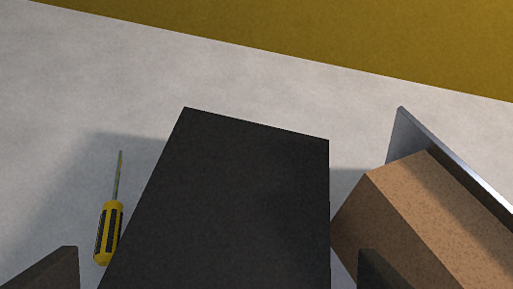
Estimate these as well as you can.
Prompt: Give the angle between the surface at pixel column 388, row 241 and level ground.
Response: ~90 degrees

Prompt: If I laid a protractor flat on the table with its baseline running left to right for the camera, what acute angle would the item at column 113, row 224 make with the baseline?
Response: ~81 degrees

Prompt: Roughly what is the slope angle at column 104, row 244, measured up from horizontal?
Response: ~6 degrees

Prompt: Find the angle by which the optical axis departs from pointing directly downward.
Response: ~43 degrees

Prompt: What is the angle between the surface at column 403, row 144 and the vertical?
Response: ~27 degrees

